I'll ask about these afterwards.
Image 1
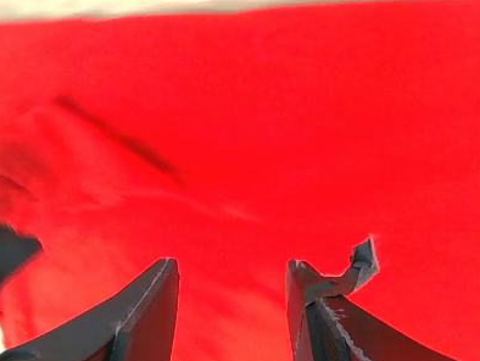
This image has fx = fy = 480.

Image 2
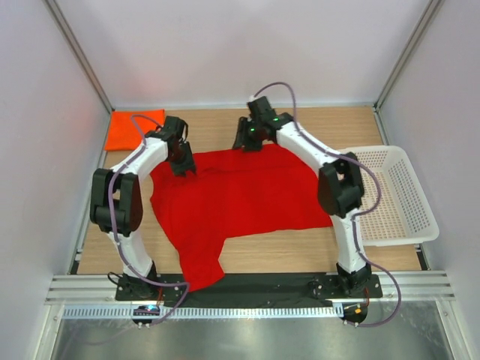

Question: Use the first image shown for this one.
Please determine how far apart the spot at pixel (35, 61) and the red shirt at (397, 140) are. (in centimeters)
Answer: A string stretched from the spot at pixel (35, 61) to the red shirt at (397, 140) would measure 22.8 cm.

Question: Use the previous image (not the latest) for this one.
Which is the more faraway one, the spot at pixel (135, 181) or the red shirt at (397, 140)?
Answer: Of the spot at pixel (135, 181) and the red shirt at (397, 140), the more remote from the camera is the spot at pixel (135, 181).

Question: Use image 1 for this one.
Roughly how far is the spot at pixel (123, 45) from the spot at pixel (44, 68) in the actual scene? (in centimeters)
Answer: A straight line from the spot at pixel (123, 45) to the spot at pixel (44, 68) would be 6.6 cm long.

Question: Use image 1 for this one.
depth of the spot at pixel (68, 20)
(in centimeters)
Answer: The estimated depth of the spot at pixel (68, 20) from the camera is 28.6 cm.

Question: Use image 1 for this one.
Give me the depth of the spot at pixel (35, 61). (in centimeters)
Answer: The camera sees the spot at pixel (35, 61) at a depth of 30.6 cm.

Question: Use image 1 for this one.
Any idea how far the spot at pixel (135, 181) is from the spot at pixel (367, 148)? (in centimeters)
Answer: The spot at pixel (135, 181) and the spot at pixel (367, 148) are 14.1 cm apart.

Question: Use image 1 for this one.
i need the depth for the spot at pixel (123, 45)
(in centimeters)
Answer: The distance between the lens and the spot at pixel (123, 45) is 27.2 cm.

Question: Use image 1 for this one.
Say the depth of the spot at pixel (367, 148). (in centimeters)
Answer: Measured from the camera, the spot at pixel (367, 148) is 22.0 cm away.

